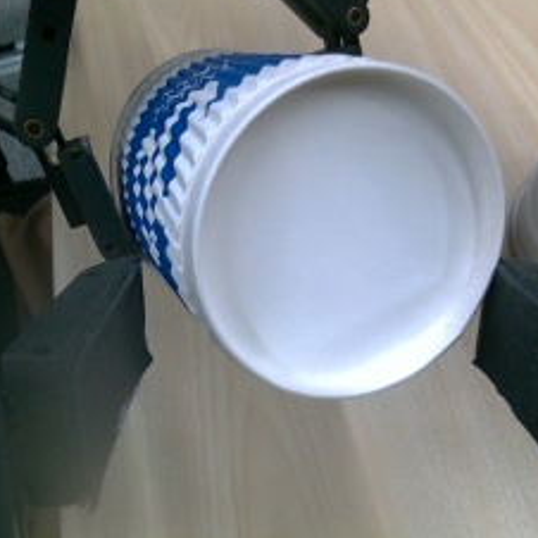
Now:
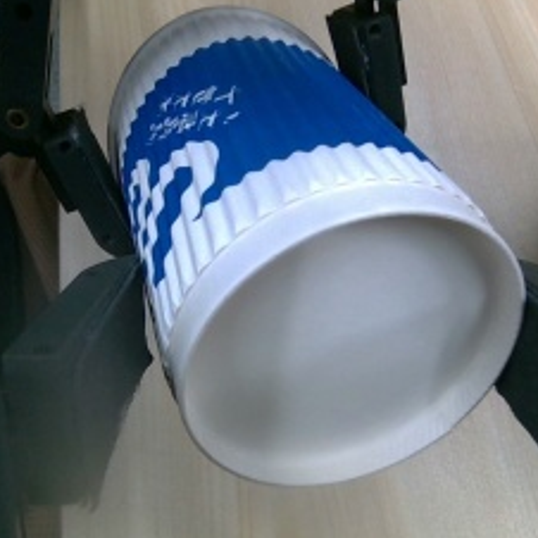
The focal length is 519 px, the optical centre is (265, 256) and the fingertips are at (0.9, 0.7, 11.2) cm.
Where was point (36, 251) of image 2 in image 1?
[31, 299]
